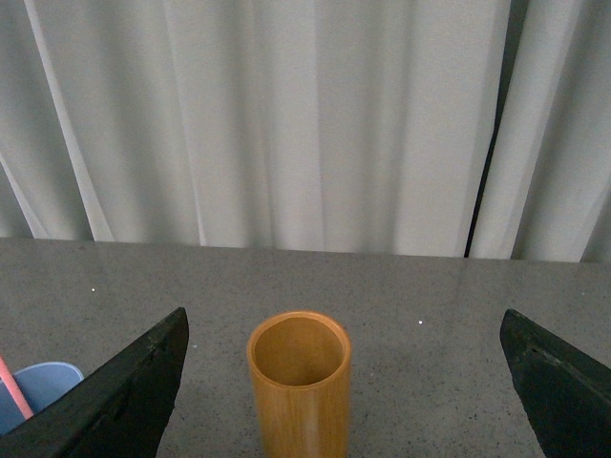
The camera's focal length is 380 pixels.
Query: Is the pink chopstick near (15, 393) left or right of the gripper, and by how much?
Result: left: 225 millimetres
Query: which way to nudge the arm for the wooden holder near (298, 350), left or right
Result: left
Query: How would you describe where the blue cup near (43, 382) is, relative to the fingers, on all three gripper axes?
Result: left: 219 millimetres, down: 185 millimetres, forward: 125 millimetres
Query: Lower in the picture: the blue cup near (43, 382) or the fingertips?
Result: the blue cup near (43, 382)
